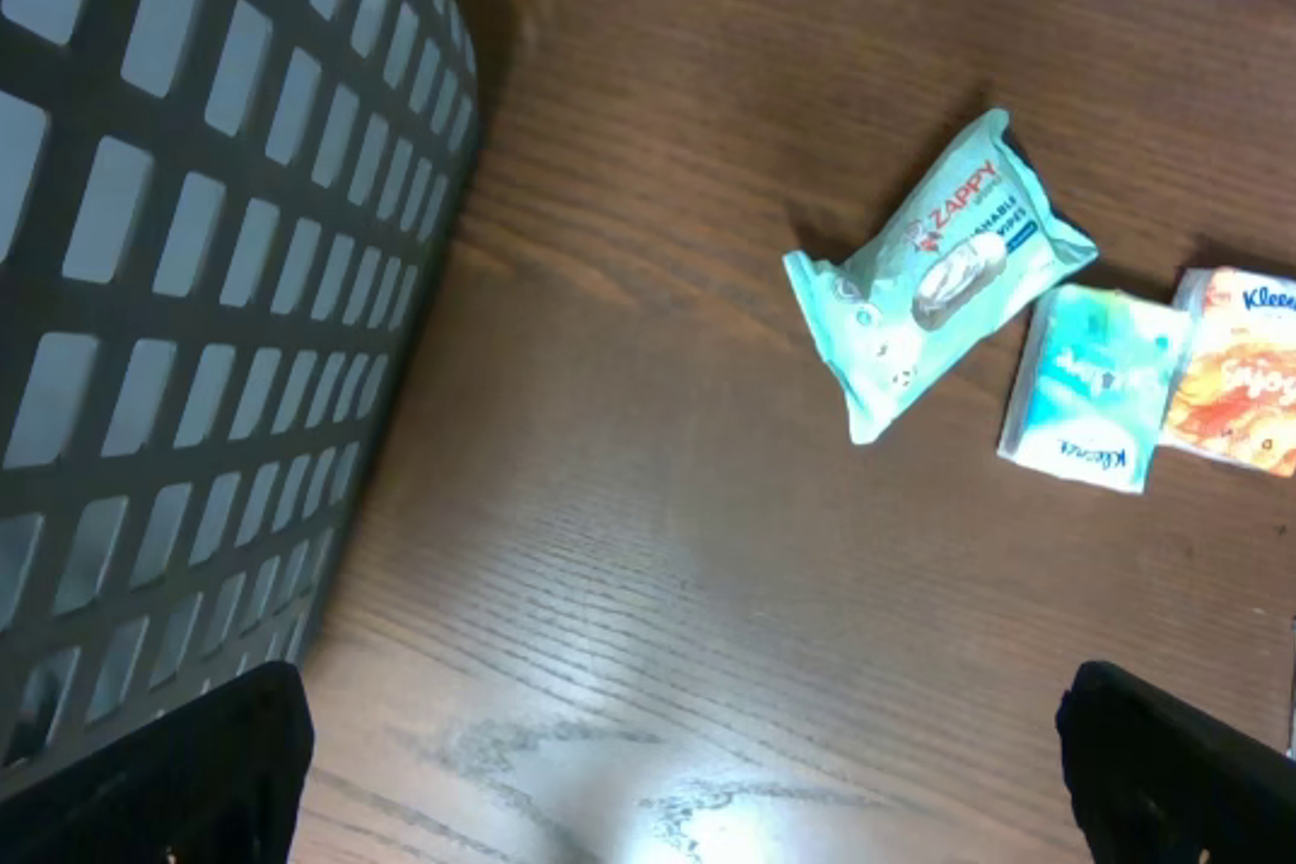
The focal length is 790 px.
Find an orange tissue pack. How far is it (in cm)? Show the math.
Position in the image: (1263, 343)
Edge pixels: (1221, 458), (1266, 276)
Size in pixels = √((1266 − 1221)² + (458 − 276)²) = 187 px
Physical size ≈ 7.1 cm
Distance = focal length × physical size ÷ size in pixels = 790 × 7.1 ÷ 187 = 30.0 cm
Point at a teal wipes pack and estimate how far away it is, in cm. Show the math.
Position in the image: (973, 249)
Edge pixels: (821, 354), (1045, 194)
Size in pixels = √((1045 − 821)² + (354 − 194)²) = 275 px
Physical size ≈ 10.3 cm
Distance = focal length × physical size ÷ size in pixels = 790 × 10.3 ÷ 275 = 29.6 cm
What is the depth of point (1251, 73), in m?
0.322
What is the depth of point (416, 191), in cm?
27.3
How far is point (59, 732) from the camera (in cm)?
17.5
